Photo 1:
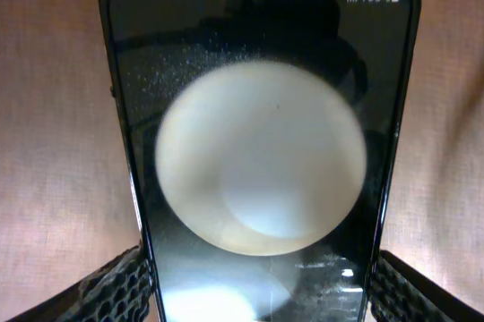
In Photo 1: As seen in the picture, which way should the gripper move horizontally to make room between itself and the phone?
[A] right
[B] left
B
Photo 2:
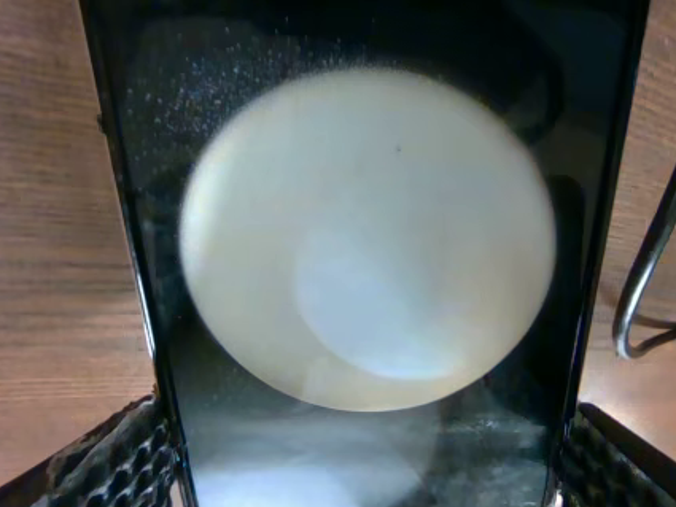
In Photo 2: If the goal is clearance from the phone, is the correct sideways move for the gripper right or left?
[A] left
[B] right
A
